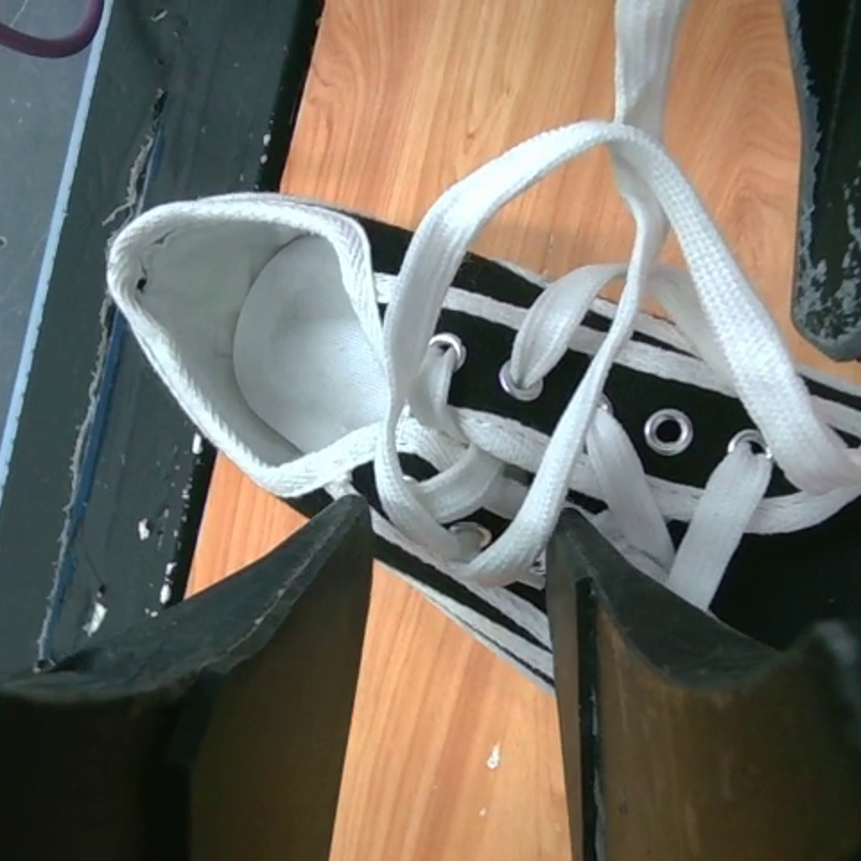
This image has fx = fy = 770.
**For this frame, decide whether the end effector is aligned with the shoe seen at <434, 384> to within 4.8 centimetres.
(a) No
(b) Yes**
b

